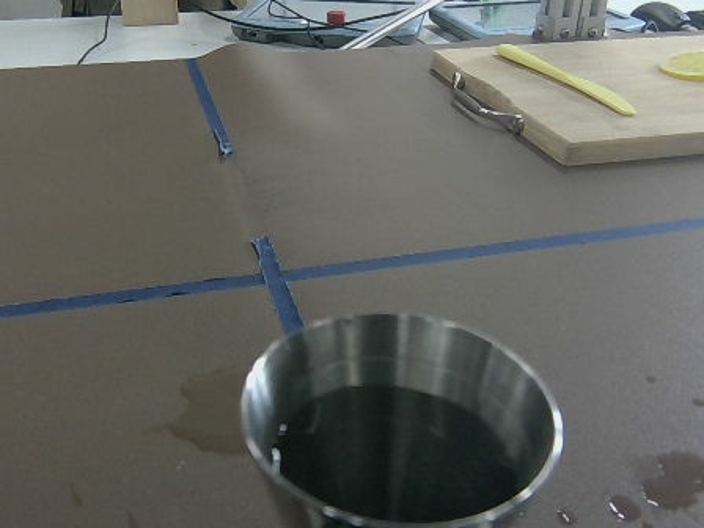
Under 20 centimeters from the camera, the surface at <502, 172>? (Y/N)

N

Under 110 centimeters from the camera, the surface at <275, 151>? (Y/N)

Y

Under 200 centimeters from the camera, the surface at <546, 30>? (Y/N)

Y

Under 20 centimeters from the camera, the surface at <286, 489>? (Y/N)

Y

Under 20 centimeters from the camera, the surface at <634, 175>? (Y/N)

N

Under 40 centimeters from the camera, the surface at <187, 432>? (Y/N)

Y

